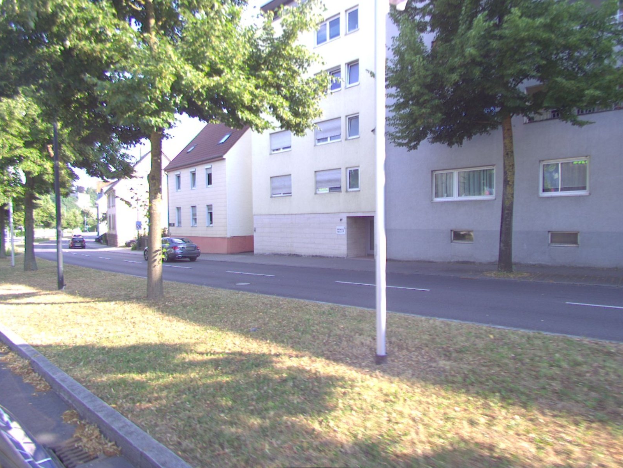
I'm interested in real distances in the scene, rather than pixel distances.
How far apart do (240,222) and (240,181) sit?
2.90m

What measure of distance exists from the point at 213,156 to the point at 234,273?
585 inches

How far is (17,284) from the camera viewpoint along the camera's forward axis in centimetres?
1230

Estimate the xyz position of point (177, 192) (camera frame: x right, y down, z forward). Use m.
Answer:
(-11.34, -3.36, 33.10)

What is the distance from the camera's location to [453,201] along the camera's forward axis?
16476mm

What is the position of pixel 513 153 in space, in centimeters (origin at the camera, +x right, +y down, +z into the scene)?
(669, -261, 1274)

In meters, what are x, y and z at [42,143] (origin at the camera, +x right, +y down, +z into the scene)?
(-9.04, -2.94, 13.26)

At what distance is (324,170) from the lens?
70.0 ft

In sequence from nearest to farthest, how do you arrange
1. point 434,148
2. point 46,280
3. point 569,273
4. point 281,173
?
point 569,273 < point 46,280 < point 434,148 < point 281,173

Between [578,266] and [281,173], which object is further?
[281,173]

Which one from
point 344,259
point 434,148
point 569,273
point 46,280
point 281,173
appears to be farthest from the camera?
point 281,173

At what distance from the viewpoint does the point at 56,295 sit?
9.61 metres

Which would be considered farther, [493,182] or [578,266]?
[493,182]

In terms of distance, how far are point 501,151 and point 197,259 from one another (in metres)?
16.8

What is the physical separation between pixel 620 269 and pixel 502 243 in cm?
386

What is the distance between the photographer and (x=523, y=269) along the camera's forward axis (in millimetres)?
13785

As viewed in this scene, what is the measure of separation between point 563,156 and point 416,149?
17.0ft

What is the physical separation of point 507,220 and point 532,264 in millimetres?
1837

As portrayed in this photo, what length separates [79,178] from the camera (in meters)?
15.6

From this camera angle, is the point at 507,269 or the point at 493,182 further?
the point at 493,182

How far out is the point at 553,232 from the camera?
557 inches

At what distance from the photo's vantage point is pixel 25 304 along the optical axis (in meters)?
8.31

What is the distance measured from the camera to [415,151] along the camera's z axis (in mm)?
17560
